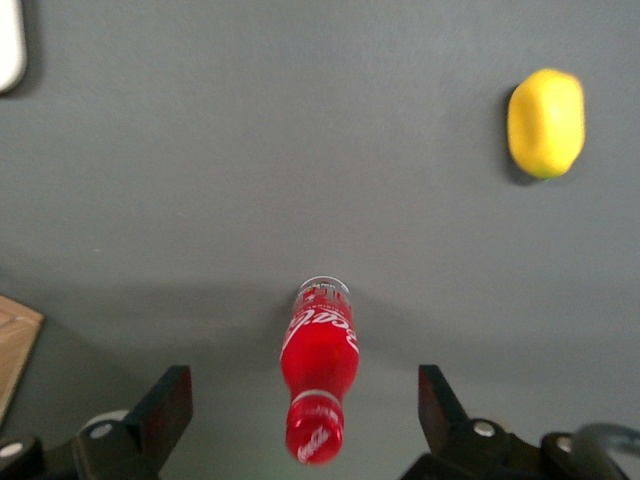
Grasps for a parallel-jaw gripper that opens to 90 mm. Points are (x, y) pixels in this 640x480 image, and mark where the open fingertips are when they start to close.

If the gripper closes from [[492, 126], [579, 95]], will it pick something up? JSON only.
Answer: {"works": true}

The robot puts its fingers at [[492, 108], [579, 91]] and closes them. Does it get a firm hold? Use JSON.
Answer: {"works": true}

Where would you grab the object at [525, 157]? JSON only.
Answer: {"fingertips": [[488, 138], [586, 121]]}

